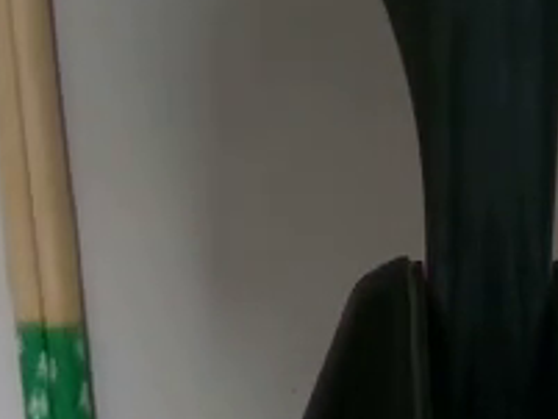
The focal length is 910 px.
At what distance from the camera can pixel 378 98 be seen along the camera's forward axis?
0.197 m

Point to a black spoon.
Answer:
(478, 151)

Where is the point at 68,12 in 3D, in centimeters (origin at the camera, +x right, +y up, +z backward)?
(-4.5, 4.2, -21.3)

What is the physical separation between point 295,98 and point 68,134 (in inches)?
2.04

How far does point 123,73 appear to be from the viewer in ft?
0.687

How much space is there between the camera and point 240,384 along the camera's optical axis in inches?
8.06

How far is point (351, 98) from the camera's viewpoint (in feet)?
0.651

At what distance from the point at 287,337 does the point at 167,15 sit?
74mm

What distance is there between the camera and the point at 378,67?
0.197 metres

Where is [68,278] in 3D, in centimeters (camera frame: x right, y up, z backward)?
(-4.6, -1.6, -21.0)

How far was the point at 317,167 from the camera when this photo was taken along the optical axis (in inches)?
7.91

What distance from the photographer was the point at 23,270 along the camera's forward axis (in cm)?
21.1

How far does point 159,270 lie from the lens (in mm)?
209

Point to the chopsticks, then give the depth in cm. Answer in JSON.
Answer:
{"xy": [48, 317], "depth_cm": 20.9}
